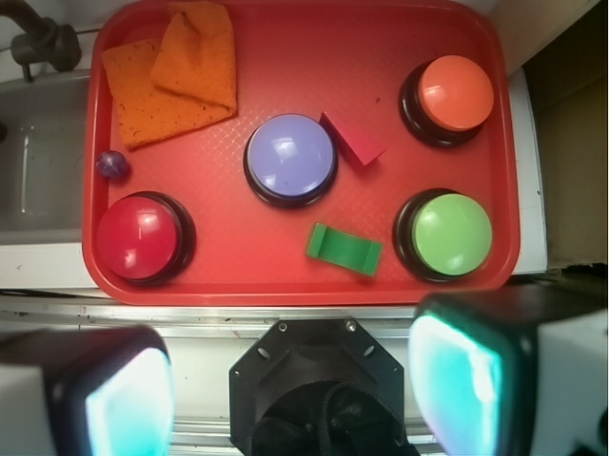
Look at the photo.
1. What's the depth of the spot at pixel [180, 340] in this frame?
28.3 cm
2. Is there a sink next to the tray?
Yes, on the left.
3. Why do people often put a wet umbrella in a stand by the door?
So that it can drip there without wetting the rest of the floor.
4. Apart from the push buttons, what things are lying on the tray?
An orange cloth, a small purple ball, a pink wedge and a green curved block.
5. How far does the spot at pixel [308, 118] lie from the point of view of this shot?
26.9 cm
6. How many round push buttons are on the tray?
There are four round push buttons.
7. From where this photo was taken, how far away is the spot at pixel [368, 218]?
29.2 cm
8. Tell me the distance from the camera to the ball at pixel [113, 165].
27.5 cm
